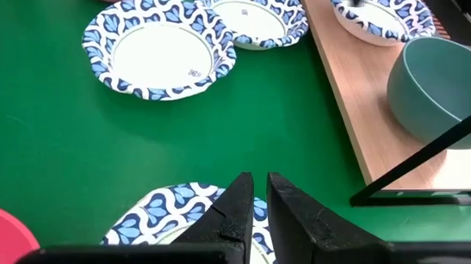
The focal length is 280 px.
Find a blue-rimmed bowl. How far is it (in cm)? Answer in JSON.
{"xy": [157, 42], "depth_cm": 39.0}
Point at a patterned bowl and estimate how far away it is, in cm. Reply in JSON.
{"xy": [390, 20], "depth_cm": 46.6}
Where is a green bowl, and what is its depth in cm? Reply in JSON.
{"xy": [445, 81], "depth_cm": 36.3}
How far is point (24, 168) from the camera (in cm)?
27.2
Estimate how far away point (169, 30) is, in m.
0.401
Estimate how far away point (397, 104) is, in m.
0.320
